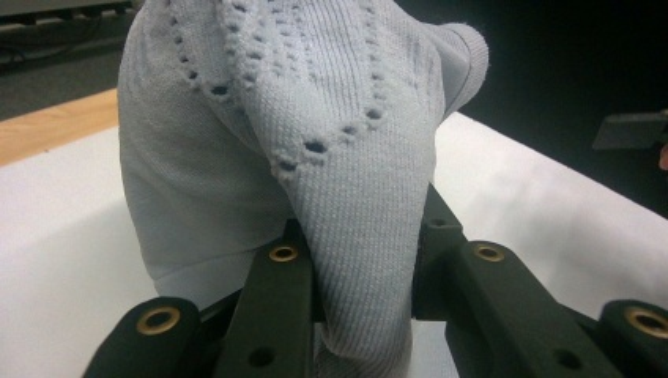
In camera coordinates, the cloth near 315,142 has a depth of 7.3 cm.
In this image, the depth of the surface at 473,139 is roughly 42.6 cm.
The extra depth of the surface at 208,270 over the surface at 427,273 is 5.3 cm.
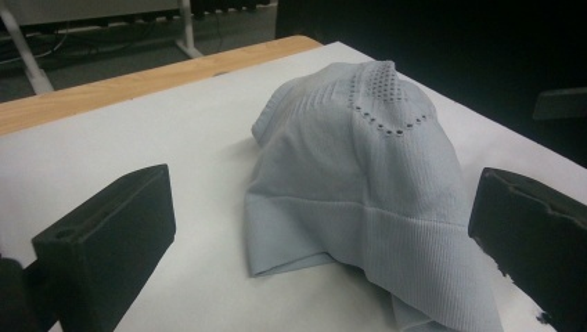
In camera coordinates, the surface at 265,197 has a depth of 24.5 cm.
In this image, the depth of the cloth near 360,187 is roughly 20.5 cm.
